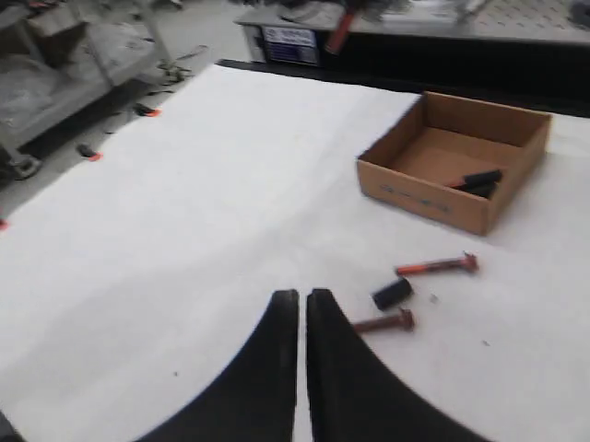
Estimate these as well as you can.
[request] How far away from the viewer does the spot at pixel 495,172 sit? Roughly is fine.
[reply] I'd estimate 47 cm.
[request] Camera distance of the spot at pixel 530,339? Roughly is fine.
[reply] Close to 36 cm.
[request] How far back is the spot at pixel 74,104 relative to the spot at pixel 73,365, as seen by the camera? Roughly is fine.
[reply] 176 cm behind.
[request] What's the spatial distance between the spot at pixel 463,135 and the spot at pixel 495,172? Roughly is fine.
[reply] 10 cm
